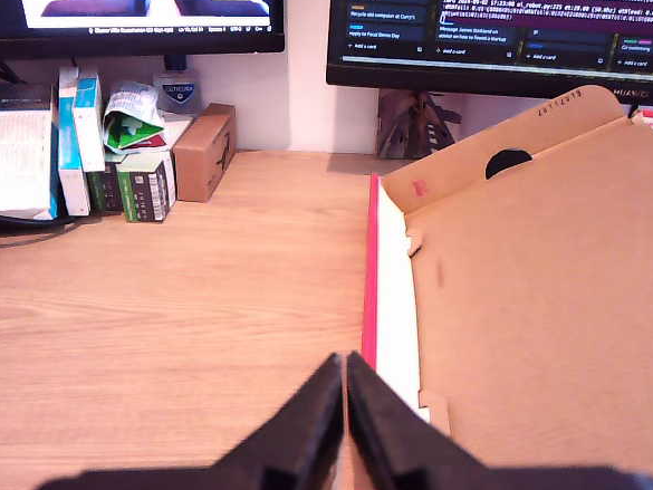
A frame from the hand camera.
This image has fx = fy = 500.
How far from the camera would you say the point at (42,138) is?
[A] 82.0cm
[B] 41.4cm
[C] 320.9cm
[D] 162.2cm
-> B
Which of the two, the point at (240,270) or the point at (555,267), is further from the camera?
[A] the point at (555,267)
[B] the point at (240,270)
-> B
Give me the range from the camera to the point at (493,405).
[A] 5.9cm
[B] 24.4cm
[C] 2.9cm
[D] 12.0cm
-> B
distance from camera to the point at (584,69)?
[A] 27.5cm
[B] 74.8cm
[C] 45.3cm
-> C
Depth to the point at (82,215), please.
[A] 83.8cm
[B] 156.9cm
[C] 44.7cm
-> C
